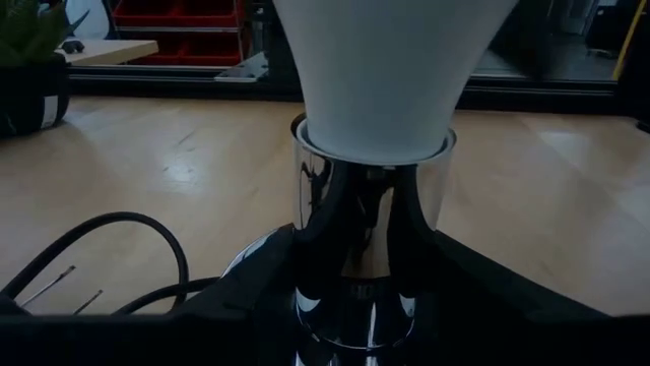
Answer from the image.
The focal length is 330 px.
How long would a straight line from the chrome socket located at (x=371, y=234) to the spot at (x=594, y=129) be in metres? 0.366m
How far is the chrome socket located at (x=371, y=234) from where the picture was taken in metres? 0.085m
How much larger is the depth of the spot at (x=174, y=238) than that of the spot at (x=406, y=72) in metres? 0.117m
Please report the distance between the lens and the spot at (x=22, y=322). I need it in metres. 0.035m
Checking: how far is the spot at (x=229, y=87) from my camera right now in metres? 0.421m
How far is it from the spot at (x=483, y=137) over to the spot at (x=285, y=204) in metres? 0.211m
